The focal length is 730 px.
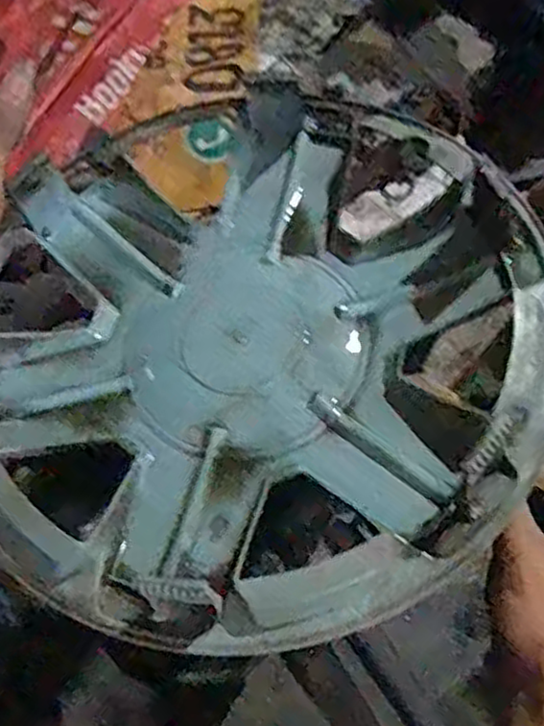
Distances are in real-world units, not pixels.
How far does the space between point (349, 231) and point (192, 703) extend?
538 millimetres

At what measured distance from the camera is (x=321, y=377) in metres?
0.423

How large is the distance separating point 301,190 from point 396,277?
9.1 centimetres

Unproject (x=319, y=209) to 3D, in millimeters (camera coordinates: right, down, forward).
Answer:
(31, -96, 486)

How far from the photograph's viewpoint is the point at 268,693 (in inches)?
29.59

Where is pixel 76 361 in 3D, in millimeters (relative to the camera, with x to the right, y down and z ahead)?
(-118, 0, 448)

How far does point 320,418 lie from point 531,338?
11.8 centimetres

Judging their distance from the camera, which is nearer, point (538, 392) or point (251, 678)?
point (538, 392)

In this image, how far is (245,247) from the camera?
481 millimetres

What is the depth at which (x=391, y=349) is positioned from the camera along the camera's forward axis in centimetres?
43.1

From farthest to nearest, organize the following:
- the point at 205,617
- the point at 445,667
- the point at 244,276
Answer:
1. the point at 445,667
2. the point at 244,276
3. the point at 205,617

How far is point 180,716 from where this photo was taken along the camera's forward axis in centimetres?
73.8

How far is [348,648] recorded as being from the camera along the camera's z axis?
76.1 centimetres

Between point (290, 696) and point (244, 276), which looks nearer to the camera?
point (244, 276)

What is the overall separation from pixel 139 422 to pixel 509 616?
0.229 meters

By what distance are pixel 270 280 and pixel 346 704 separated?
502 millimetres

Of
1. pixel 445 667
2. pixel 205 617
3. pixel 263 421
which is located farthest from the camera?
pixel 445 667

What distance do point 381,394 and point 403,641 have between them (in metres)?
0.445

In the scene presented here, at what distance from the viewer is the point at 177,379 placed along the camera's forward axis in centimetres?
43.5

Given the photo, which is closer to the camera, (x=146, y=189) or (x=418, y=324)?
(x=418, y=324)

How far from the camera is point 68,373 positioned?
44.4cm

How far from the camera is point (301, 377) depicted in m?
0.424

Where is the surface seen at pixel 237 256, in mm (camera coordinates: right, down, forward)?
(-21, -65, 477)
